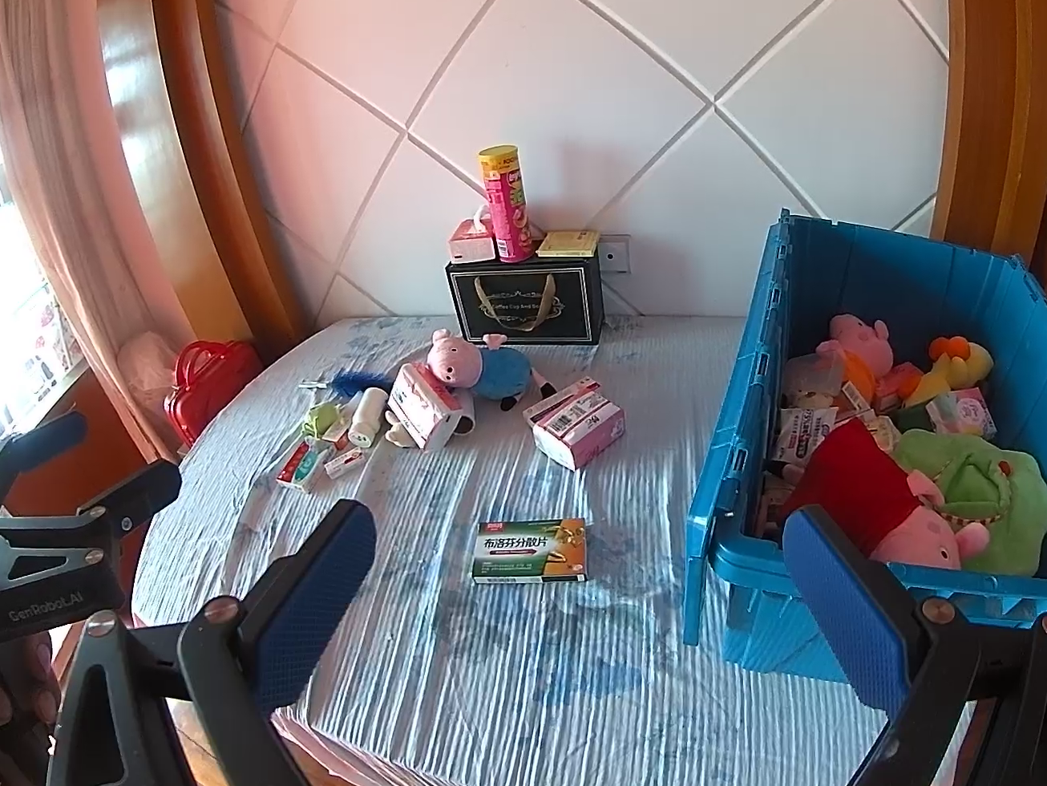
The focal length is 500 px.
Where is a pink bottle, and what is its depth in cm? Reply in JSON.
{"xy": [502, 176], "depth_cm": 78.8}
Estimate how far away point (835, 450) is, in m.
0.38
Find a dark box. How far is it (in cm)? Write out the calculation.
Position in the image: (537, 300)
Opposite edges: (454, 299), (602, 299)
Apparent span = 602 - 454 = 148 px
Physical span ≈ 29.2 cm
Depth = focal length * physical span / apparent span = 500 * 29.2 / 148 = 98.6 cm
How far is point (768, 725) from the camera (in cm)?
38.6
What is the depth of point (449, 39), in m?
0.76
